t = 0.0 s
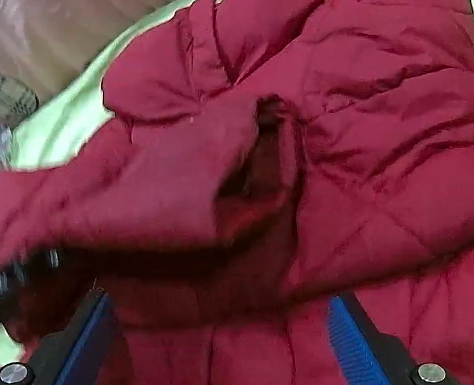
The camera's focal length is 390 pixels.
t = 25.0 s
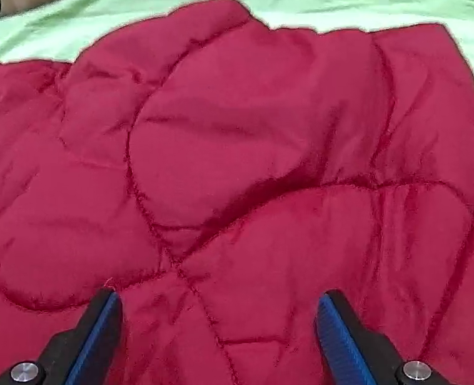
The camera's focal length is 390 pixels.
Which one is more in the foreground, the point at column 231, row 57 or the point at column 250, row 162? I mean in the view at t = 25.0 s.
That would be the point at column 250, row 162.
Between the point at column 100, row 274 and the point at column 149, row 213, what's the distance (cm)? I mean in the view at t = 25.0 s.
That's roughly 3.2 cm.
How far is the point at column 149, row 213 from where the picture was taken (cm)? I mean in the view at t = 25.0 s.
Approximately 15.4 cm.
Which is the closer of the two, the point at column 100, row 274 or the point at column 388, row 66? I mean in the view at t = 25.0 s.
I'd say the point at column 100, row 274.
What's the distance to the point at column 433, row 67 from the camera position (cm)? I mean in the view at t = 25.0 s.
The depth is 19.4 cm.
